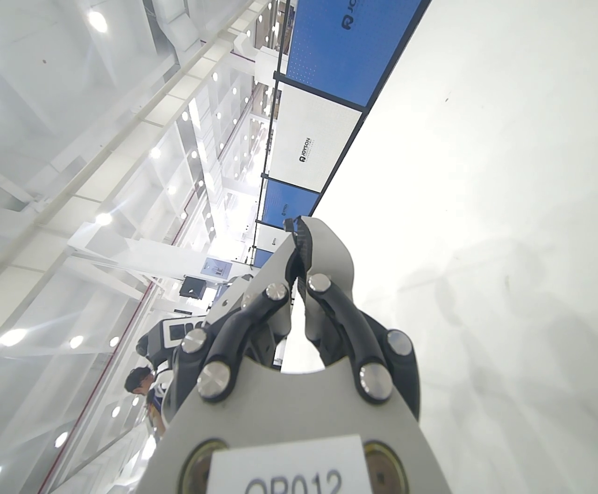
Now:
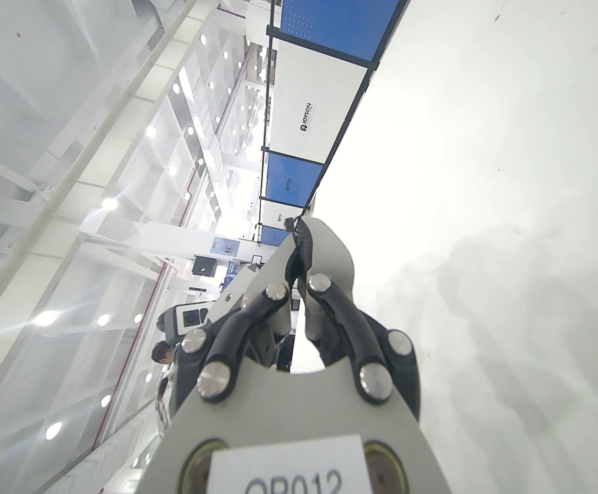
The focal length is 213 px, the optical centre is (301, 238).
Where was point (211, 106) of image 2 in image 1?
[216, 134]
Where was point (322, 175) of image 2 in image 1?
[317, 202]
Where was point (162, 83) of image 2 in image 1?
[172, 111]
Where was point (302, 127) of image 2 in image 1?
[301, 158]
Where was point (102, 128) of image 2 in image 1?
[108, 147]
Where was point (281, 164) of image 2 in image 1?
[279, 190]
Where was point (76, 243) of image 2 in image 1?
[62, 257]
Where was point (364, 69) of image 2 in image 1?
[359, 113]
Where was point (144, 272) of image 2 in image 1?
[128, 291]
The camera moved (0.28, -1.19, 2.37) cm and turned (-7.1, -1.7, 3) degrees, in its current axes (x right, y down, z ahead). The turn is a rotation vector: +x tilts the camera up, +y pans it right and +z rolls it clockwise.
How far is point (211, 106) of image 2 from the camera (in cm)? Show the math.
Same point in image 1: (216, 134)
Lens distortion: small
With the camera's turn undone = (216, 134) rotated by (7.1, 1.7, -3) degrees = (211, 105)
Disparity in y = 105 - 106 = -1 px, too small to triangulate
Depth ~ 685.4 cm
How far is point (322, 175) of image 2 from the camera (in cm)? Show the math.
Same point in image 1: (317, 202)
Lens distortion: small
With the camera's turn undone = (317, 202) rotated by (7.1, 1.7, -3) degrees = (321, 173)
Disparity in y = 173 - 175 = -2 px, too small to triangulate
Depth ~ 338.5 cm
